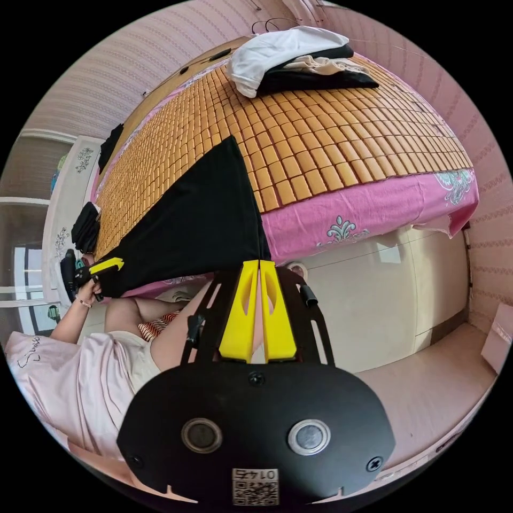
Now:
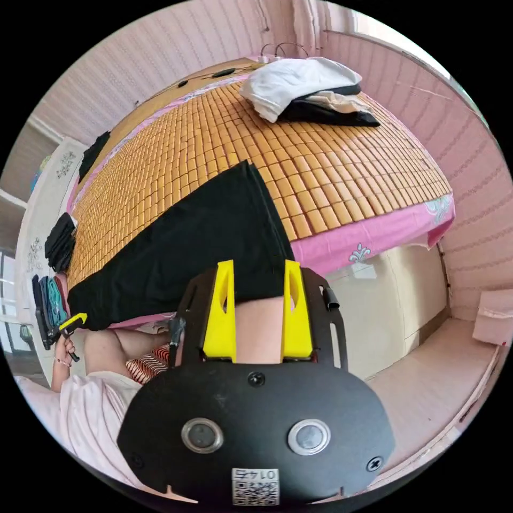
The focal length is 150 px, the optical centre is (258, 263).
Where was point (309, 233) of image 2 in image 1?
[277, 205]
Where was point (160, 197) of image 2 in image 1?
[160, 182]
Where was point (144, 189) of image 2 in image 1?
[149, 176]
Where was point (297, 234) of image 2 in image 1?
[264, 207]
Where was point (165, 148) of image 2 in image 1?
[166, 136]
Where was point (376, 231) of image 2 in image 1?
[362, 202]
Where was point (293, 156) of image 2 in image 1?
[269, 127]
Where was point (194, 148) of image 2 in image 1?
[187, 133]
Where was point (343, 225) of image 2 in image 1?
[316, 195]
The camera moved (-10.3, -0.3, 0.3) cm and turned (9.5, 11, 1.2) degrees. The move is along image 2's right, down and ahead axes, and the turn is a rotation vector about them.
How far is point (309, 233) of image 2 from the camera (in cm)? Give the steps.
Match in image 1: (277, 205)
Lens distortion: small
With the camera's turn undone = (277, 205) rotated by (-9.5, -11, -1.2) degrees = (247, 232)
Parallax in x = 247 − 309 = -62 px
Pixels from centre = 247 − 258 = -11 px
Depth = (focal length × move right − pixels from centre × move ahead) / parallax = (150 × (-10.3) − (-11) × 0.3) / (-62) = (-1545 − (-3.3)) / (-62) = -1541.7 / (-62) = 24.9 cm
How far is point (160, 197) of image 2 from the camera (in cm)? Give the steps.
Match in image 1: (160, 182)
Lens distortion: too large to triangulate
Depth by eye ≈ 32.3 cm
